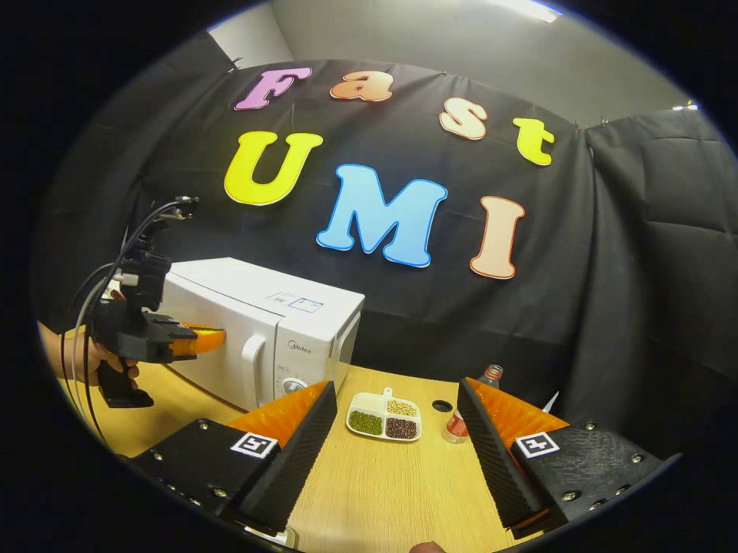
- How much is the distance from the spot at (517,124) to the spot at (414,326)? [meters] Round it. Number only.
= 0.94
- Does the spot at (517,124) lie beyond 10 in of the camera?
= yep
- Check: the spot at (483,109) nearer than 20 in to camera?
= nope
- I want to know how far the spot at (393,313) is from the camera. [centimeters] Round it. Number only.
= 71
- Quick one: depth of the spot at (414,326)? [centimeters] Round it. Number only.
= 71
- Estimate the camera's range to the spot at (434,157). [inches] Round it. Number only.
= 27
